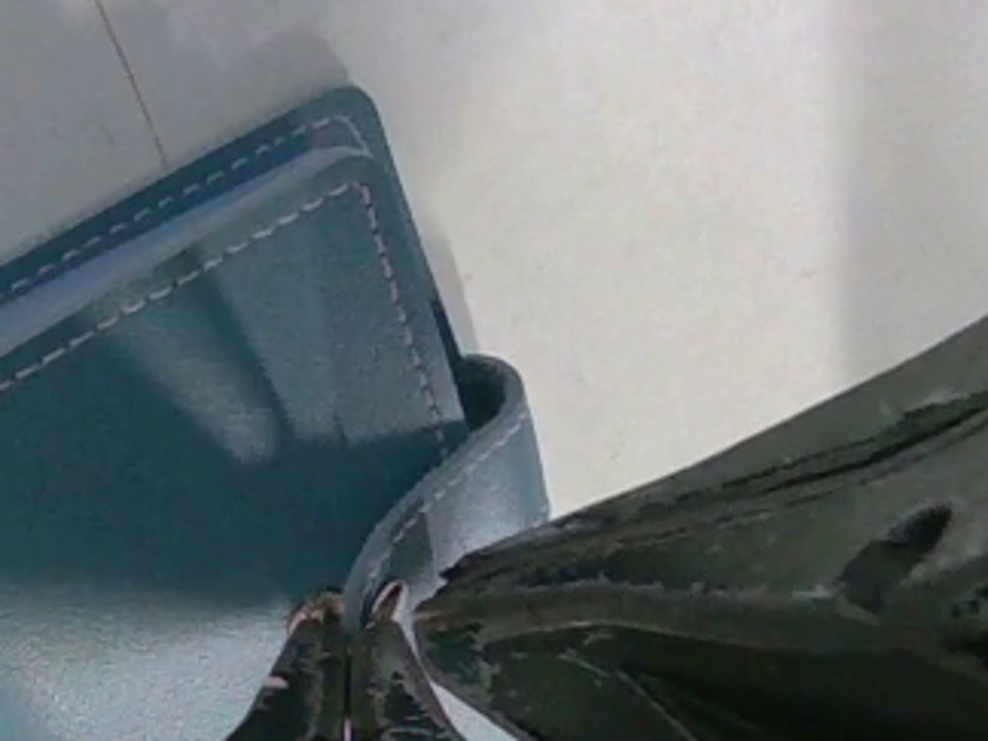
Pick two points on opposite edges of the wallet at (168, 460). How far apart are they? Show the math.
True span ≈ 4.8 cm
Edge pixels: (18, 257), (285, 620)
Apparent span = √((285 − 18)² + (620 − 257)²) = 451 px
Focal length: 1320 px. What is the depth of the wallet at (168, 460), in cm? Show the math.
Depth = focal length × true span ÷ apparent span = 1320 × 4.8 ÷ 451 = 14.0 cm
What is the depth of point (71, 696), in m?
0.140
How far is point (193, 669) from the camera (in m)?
0.145
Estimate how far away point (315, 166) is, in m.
0.131
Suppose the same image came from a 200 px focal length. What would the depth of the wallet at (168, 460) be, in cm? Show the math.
Depth = focal length × true span ÷ apparent span = 200 × 4.8 ÷ 451 = 2.1 cm
